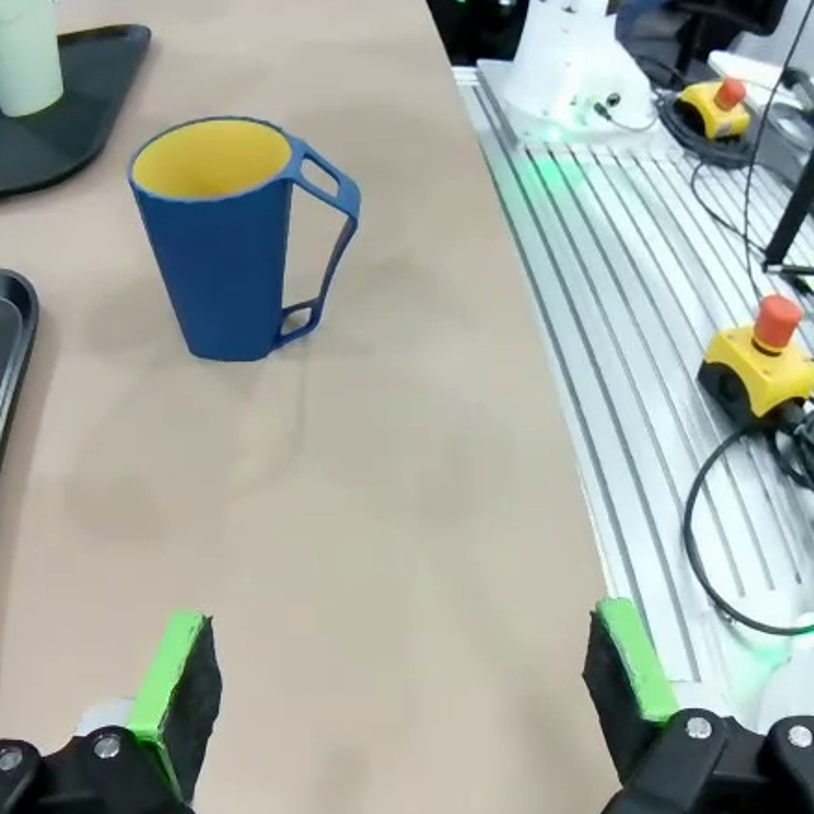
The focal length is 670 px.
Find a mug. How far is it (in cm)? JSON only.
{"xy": [234, 243], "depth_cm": 28.5}
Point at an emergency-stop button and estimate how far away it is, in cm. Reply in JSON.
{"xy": [761, 353], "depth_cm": 51.5}
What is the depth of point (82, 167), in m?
0.462
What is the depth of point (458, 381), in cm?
36.6
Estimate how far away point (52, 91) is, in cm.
52.0
